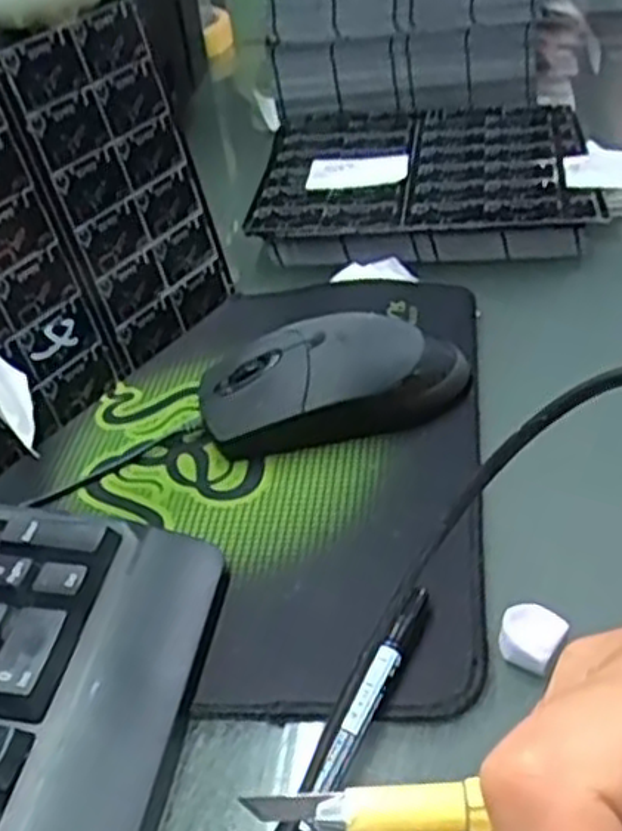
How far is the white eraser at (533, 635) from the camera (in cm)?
30.0
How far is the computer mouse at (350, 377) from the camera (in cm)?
39.3
